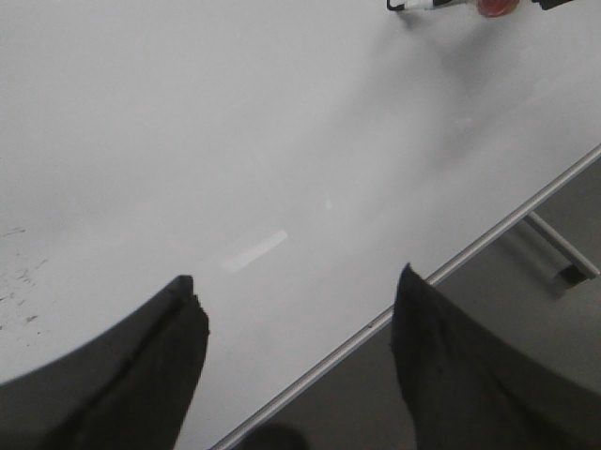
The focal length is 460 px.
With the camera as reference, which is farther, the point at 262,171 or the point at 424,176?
the point at 424,176

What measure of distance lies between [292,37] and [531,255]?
3.687ft

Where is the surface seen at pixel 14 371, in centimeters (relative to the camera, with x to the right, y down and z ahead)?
(-19.5, 11.4, 31.6)

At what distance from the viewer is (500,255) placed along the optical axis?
4.062ft

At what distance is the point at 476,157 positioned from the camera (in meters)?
0.470

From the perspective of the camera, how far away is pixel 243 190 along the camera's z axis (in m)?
0.356

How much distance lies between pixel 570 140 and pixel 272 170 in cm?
37.8

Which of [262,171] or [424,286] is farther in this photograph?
[262,171]

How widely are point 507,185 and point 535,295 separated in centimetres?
80.8

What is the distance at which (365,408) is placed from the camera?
106.9 centimetres

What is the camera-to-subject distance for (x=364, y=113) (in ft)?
1.270

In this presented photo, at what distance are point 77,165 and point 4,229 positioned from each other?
0.188ft

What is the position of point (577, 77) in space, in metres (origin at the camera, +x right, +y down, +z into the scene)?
(0.297, -0.137, 0.501)

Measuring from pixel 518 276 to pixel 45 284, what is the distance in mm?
1171

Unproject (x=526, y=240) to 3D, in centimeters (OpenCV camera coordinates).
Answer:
(60.9, 9.9, 125.6)

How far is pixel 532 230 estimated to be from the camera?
1.270 meters

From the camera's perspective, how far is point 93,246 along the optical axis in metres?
0.314

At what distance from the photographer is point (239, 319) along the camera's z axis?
0.396m

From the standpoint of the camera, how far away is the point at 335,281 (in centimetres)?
43.7

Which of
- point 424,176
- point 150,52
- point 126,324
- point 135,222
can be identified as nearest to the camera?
point 126,324

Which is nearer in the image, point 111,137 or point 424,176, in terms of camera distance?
point 111,137

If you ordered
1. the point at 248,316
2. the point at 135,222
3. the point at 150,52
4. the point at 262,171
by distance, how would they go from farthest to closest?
the point at 248,316, the point at 262,171, the point at 135,222, the point at 150,52

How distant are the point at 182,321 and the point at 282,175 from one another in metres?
0.272
